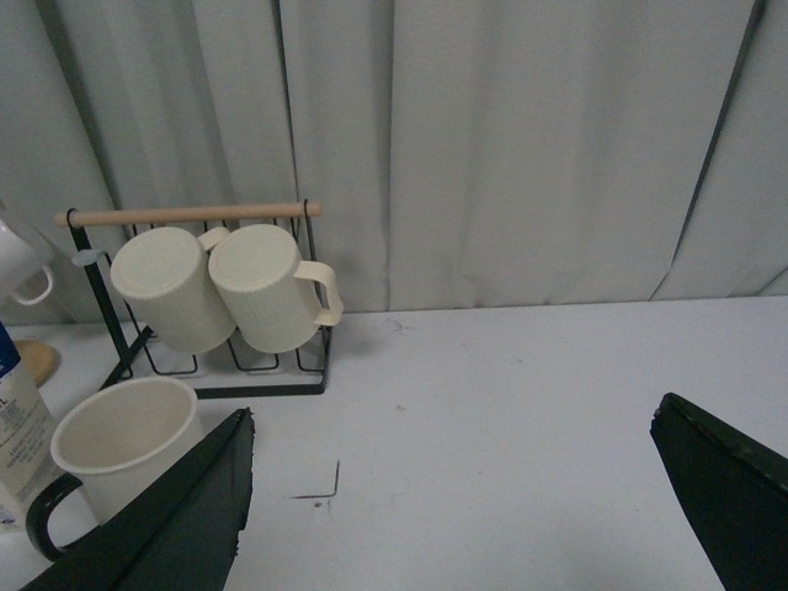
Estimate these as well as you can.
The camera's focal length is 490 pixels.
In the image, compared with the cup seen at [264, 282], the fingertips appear lower.
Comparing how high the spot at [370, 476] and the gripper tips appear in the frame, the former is lower.
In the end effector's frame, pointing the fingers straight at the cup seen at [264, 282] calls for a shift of 4 in to the left and 4 in down.
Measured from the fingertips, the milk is 15 in away.
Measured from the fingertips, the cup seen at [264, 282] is 12 in away.
